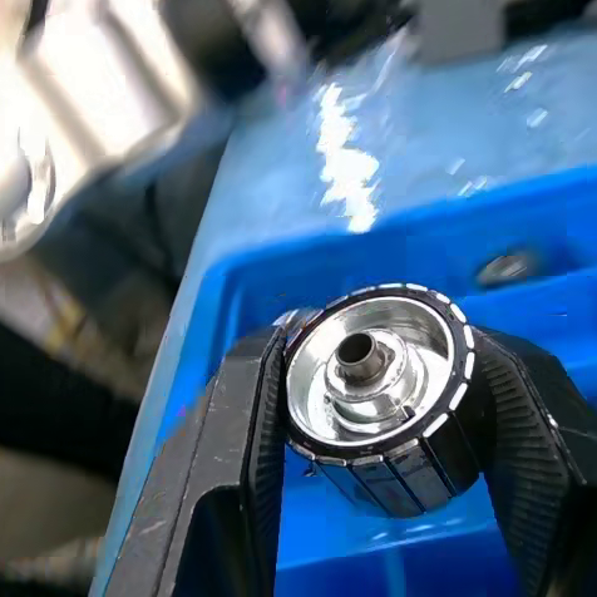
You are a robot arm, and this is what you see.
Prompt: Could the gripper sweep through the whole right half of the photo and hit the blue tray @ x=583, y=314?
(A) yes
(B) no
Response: A

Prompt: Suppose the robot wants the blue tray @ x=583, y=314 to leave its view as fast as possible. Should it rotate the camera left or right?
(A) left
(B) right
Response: A

